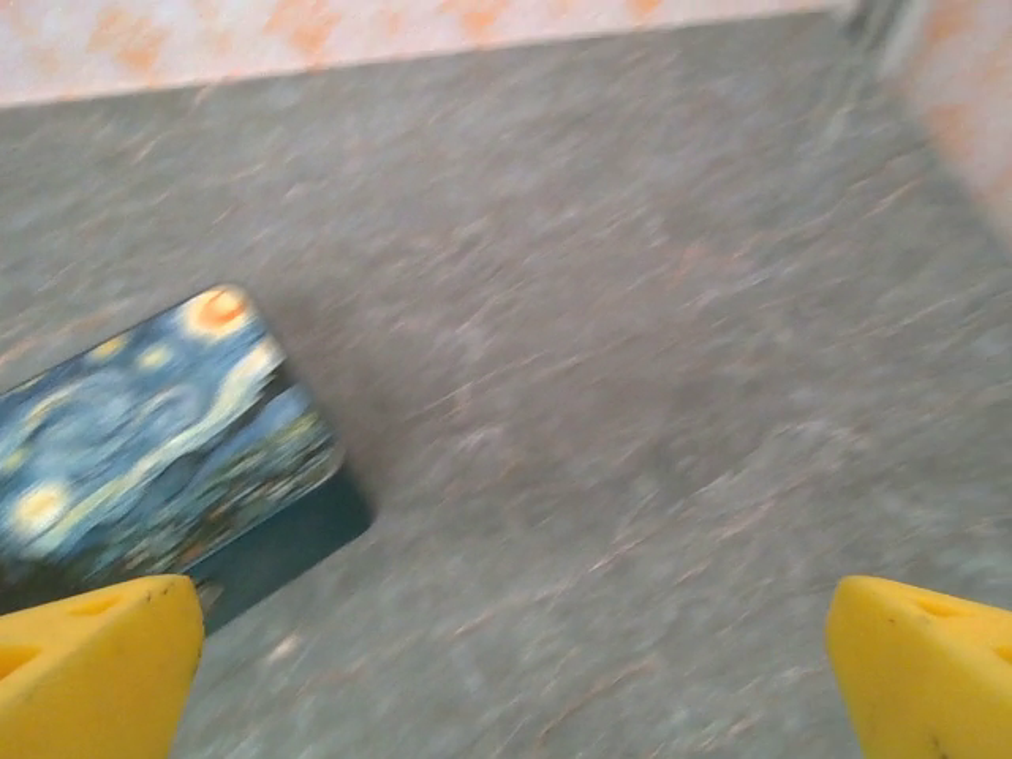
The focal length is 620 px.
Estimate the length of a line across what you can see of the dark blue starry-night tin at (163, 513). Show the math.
True size ~ 14.5 cm
Opposite edges: (79, 352), (222, 626)
Size in the image = sqrt((222 - 79)**2 + (626 - 352)**2) = 309 px
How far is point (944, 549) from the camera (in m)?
0.300
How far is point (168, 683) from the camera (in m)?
0.088
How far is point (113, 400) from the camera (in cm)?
27.6
